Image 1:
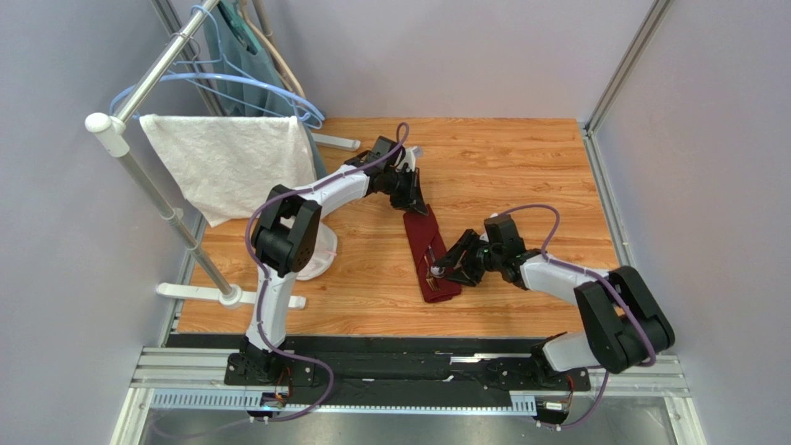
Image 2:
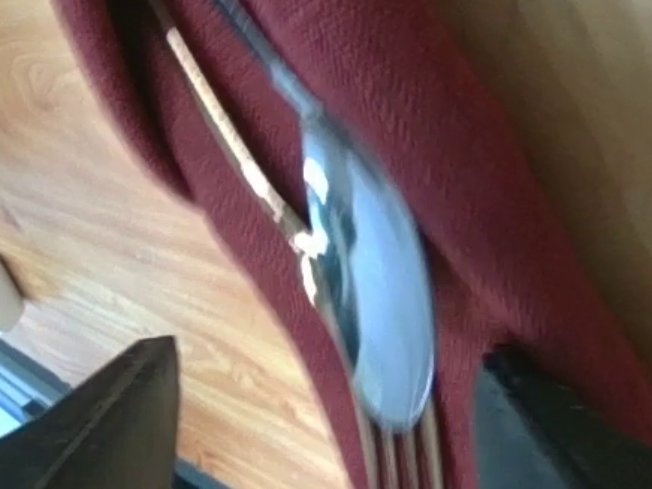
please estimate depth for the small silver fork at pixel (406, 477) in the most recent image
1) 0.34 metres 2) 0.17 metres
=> 2
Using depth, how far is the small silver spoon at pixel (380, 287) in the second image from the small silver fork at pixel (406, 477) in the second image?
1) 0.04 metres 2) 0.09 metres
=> 1
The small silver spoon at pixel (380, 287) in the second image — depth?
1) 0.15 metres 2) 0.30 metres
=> 1
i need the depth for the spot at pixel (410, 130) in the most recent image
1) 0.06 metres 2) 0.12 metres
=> 2
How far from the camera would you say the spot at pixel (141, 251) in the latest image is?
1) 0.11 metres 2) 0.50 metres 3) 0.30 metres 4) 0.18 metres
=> 3
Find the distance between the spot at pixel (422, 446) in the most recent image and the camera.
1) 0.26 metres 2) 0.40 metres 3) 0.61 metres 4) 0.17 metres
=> 4
